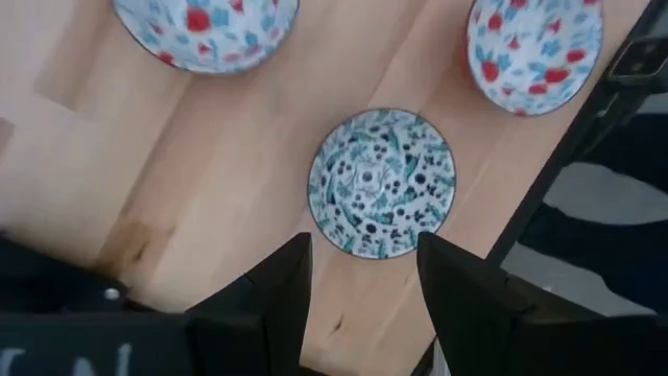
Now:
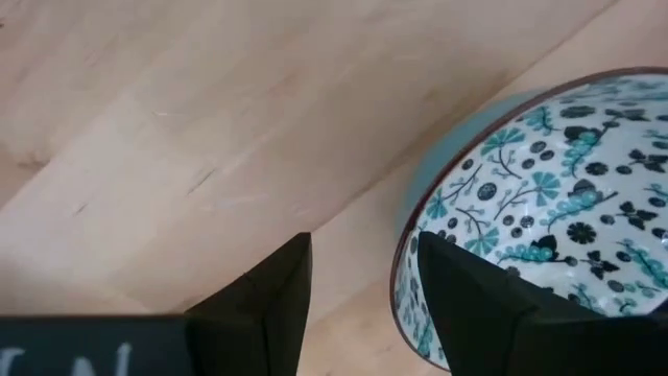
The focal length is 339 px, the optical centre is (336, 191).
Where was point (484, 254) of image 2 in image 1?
[382, 207]
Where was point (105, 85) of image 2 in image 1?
[193, 188]
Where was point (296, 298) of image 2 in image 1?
on the gripper
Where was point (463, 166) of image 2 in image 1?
[347, 169]
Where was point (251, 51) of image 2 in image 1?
[241, 156]
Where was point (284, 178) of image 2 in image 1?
[273, 203]
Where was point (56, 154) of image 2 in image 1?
[180, 222]
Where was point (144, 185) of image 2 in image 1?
[215, 226]
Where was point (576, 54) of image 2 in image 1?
[378, 105]
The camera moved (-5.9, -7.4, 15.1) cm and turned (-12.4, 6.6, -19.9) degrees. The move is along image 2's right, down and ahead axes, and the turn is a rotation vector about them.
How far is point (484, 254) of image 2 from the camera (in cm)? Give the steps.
In image 1: (382, 207)
Lens distortion: small
Without the rotation = (382, 207) rotated by (12.4, -6.6, 19.9) degrees = (348, 143)
Disparity in x = 348 - 484 = -136 px
Pixels from centre = 348 - 336 = 12 px
Depth = (focal length * move right - pixels from centre * move ahead) / disparity = (339 * (-5.9) - 12 * 15.1) / (-136) = (-2000.1 - 181.2) / (-136) = -2181.3 / (-136) = 16.0 cm
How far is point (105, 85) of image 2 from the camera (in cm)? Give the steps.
In image 1: (193, 188)
Lens distortion: small
Without the rotation = (193, 188) rotated by (12.4, -6.6, 19.9) degrees = (162, 51)
Disparity in x = 162 - 105 = 57 px
Pixels from centre = 162 - 336 = -174 px
Depth = (focal length * move right - pixels from centre * move ahead) / disparity = (339 * (-5.9) - (-174) * 15.1) / 57 = (-2000.1 - (-2627.4)) / 57 = 627.3 / 57 = 11.0 cm
